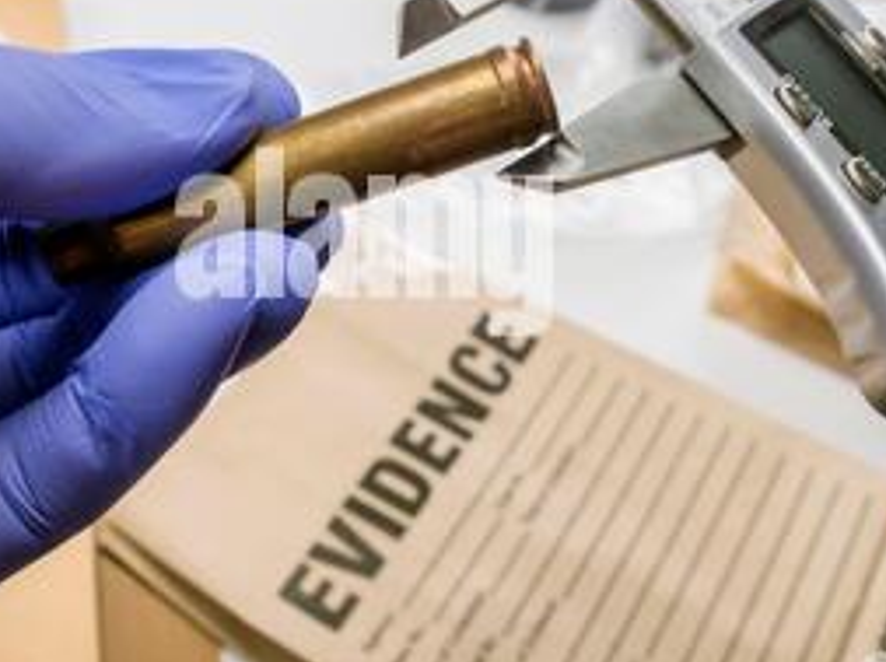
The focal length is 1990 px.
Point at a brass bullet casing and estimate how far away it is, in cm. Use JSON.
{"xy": [334, 152], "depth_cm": 24.5}
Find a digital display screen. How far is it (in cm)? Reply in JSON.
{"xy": [866, 110], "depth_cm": 25.4}
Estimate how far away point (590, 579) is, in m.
0.298
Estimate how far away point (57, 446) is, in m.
0.252
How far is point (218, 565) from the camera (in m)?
0.291
